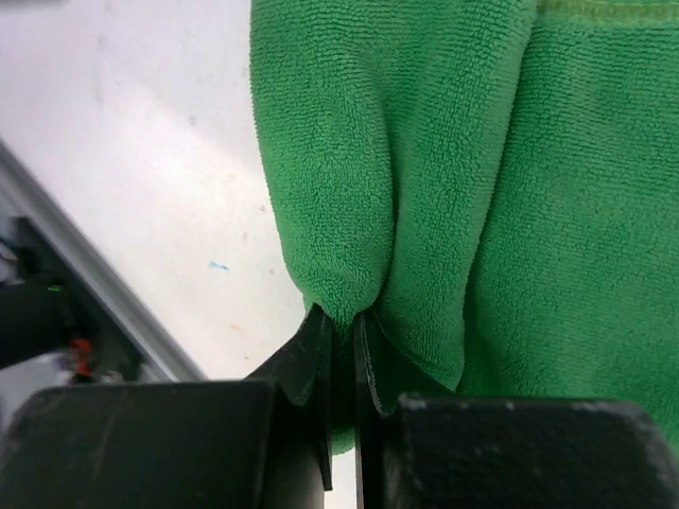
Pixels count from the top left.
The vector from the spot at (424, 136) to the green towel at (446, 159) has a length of one centimetre.
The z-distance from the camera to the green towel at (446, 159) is eleven centimetres.
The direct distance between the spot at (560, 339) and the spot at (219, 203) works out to eighteen centimetres.
